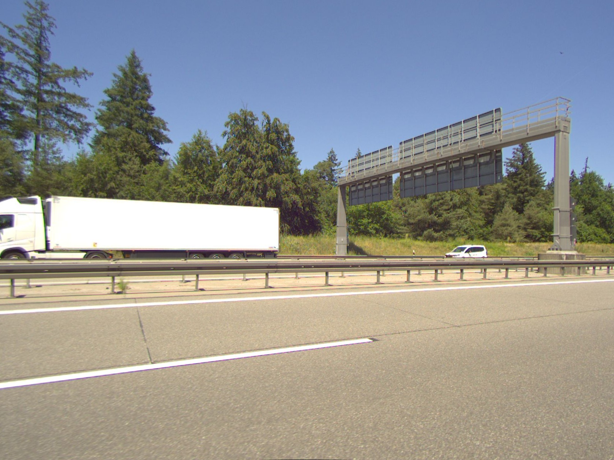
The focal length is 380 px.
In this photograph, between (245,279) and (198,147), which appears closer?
(245,279)

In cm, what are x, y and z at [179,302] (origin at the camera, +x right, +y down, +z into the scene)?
(-272, 149, 804)

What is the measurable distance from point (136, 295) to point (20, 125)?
54.3m

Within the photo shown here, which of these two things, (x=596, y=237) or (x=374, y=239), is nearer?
(x=374, y=239)

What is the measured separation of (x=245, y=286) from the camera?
1061 centimetres

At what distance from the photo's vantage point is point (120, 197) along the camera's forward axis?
46.8 metres

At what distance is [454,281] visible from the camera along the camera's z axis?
13054mm

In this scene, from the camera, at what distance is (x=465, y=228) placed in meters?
62.5

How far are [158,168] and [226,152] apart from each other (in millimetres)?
9558

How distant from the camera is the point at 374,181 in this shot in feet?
113

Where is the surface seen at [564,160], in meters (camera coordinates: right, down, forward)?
(13.44, -3.48, 19.73)

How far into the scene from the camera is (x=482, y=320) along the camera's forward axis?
6941 millimetres

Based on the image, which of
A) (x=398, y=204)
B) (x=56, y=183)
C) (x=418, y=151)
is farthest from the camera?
(x=398, y=204)

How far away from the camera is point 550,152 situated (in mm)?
19581

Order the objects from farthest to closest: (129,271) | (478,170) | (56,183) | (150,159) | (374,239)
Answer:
1. (150,159)
2. (56,183)
3. (374,239)
4. (478,170)
5. (129,271)

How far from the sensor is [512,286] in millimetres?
12015

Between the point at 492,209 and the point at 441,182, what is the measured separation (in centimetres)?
5558

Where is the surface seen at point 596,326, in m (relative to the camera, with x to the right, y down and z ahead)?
(5.17, 1.65, 6.72)

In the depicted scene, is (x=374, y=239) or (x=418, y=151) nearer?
(x=418, y=151)

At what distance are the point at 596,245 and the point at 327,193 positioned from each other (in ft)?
146

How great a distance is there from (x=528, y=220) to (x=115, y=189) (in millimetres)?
73304

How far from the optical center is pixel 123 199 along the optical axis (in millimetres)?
45631

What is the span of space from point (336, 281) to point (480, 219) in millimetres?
68196
